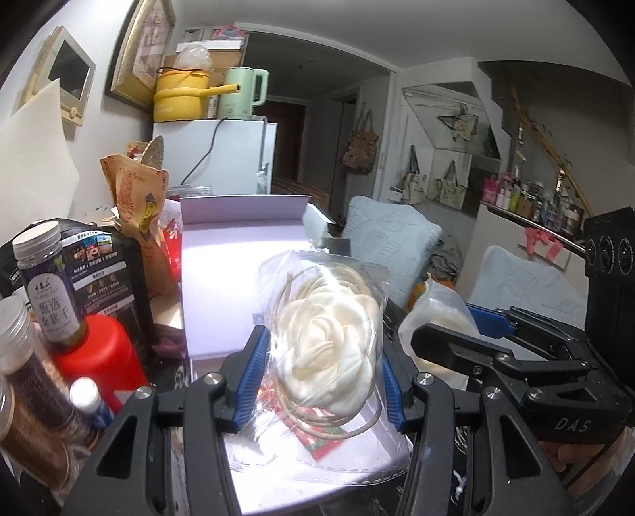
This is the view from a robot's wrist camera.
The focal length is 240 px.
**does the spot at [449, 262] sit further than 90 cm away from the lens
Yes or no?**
yes

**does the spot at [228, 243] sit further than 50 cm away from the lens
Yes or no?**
no

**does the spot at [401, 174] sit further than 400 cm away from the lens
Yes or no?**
no

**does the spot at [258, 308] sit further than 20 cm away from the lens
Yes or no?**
yes

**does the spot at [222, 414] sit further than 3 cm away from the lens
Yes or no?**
yes

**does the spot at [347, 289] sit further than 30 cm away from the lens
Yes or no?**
no

